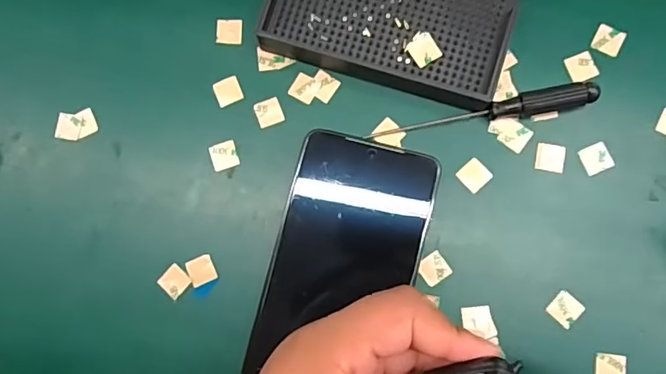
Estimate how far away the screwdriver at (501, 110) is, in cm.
29.1
